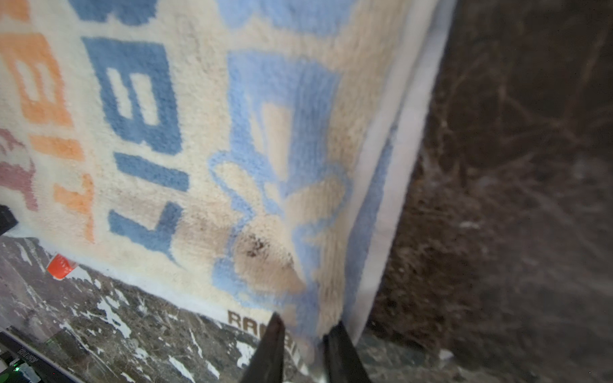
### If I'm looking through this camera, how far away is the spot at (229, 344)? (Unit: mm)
133 millimeters.

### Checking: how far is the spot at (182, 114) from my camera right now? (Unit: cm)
It's about 7.4 centimeters away.

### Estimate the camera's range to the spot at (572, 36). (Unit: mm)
I'd say 47 millimeters.

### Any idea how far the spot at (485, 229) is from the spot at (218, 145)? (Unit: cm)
roughly 8.4 centimeters

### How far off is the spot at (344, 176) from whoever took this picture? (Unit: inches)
2.5 inches from the camera.

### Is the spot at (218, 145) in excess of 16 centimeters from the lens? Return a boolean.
False

